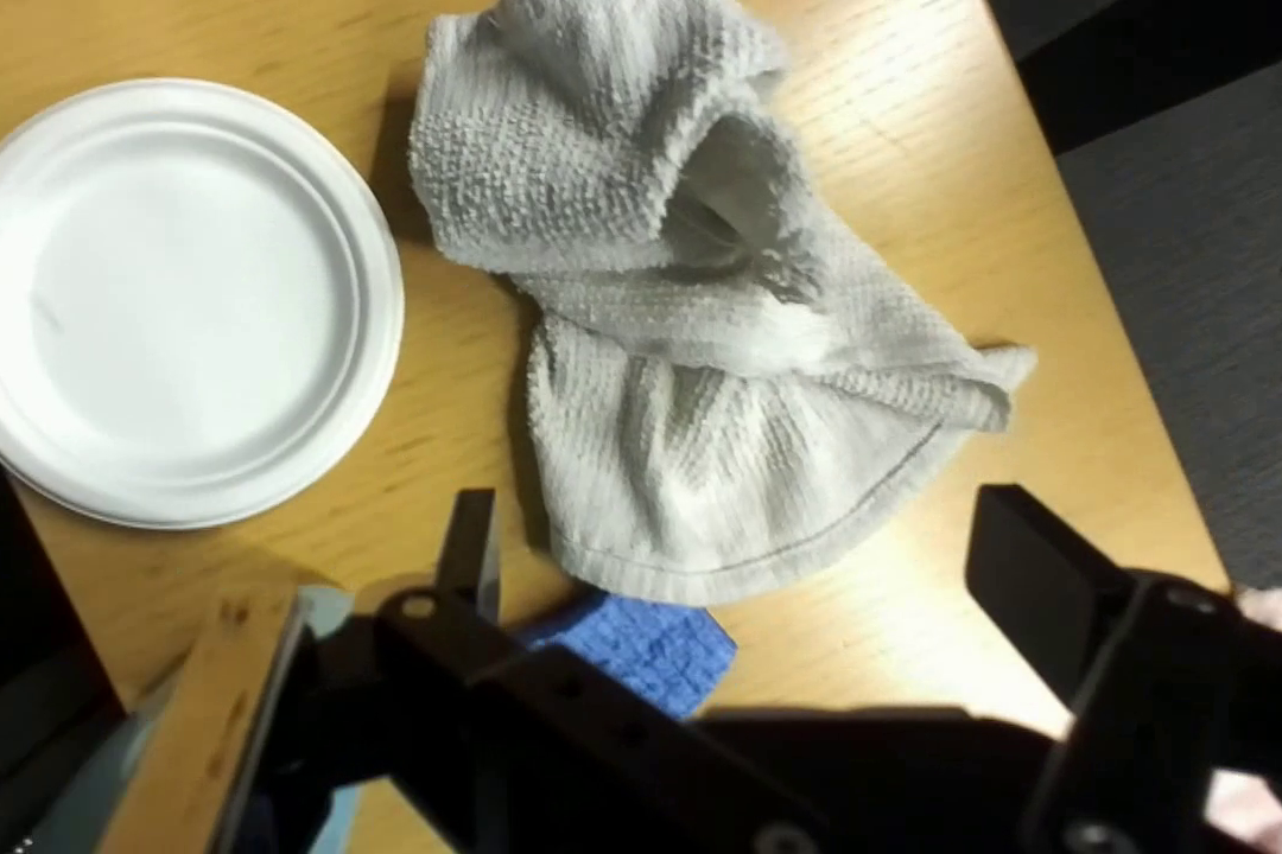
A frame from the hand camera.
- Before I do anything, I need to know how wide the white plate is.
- That'd be about 170 millimeters.
